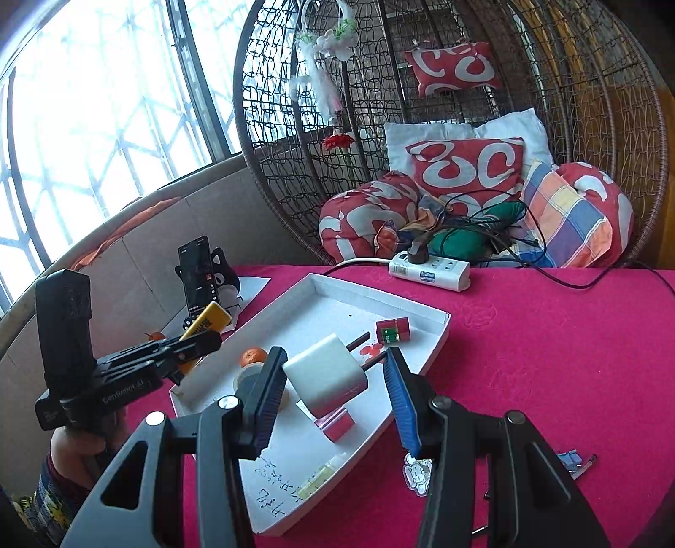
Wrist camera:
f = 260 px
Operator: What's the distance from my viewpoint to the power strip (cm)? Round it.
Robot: around 37 cm
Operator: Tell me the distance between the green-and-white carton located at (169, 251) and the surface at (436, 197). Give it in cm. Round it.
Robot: I can't spot any green-and-white carton.
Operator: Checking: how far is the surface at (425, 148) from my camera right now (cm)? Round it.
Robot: around 70 cm
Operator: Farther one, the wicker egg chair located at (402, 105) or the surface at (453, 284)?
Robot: the wicker egg chair located at (402, 105)
